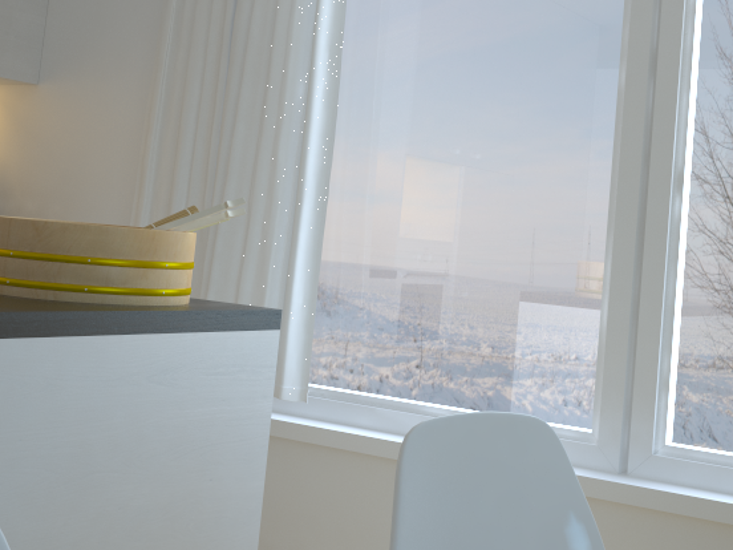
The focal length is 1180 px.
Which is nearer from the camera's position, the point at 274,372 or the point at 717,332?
the point at 274,372

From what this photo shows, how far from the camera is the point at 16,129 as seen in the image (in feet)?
14.4

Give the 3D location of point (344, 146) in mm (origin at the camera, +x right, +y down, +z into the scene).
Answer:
(-69, -401, 3691)

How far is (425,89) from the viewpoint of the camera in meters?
3.53

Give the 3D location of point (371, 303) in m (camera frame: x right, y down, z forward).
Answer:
(0.02, 0.08, 3.62)

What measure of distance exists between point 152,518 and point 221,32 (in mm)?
2016

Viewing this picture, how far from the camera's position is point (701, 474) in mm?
2998

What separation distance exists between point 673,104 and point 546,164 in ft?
1.38

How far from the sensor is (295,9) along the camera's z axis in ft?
11.7

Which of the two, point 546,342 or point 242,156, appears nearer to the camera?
point 546,342

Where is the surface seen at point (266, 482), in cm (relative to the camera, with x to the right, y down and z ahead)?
(-30, 62, 370)

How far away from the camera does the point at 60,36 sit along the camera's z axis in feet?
14.1

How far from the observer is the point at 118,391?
6.73 feet

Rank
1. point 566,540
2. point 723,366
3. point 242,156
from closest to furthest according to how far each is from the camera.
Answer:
point 566,540
point 723,366
point 242,156

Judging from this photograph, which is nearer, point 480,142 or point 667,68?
point 667,68

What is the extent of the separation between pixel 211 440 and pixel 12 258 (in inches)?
19.1

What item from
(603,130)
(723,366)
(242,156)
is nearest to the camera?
(723,366)

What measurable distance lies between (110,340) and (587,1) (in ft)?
5.97

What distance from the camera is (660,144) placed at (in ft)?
10.1

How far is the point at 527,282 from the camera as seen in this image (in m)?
3.32

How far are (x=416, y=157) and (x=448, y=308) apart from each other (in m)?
0.47

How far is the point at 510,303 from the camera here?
3.35 metres

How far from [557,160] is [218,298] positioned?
1.12m
